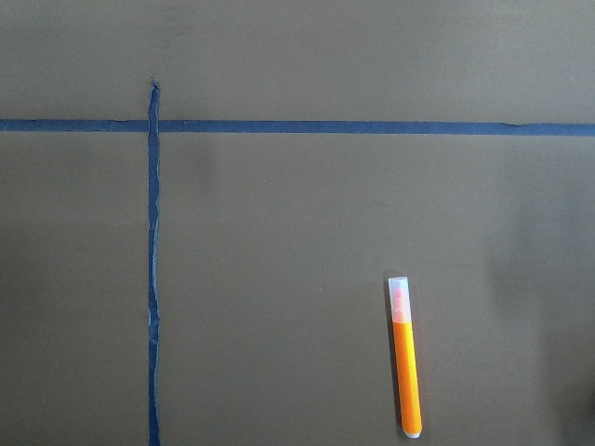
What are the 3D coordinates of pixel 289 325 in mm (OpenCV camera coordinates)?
(-7, 85, 366)

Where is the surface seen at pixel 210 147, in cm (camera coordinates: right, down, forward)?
(-7.3, -6.6, 36.2)

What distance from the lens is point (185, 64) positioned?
1.180 feet

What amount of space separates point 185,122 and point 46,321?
0.206 metres

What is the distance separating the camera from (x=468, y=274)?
14.31 inches

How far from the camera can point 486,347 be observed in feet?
1.198

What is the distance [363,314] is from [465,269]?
93 mm

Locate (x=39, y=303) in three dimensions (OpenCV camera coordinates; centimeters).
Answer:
(-21.9, 6.6, 36.6)

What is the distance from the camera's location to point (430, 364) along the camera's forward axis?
1.201ft

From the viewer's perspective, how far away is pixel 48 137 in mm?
362

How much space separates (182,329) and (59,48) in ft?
0.843

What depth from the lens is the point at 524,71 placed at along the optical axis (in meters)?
0.358

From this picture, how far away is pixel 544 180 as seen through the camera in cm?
36.1

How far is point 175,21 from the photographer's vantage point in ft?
1.177

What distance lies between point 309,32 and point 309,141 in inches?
3.56

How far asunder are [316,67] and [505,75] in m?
0.157

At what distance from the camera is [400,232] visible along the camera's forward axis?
36.3 centimetres

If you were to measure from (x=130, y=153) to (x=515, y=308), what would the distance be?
0.349 metres
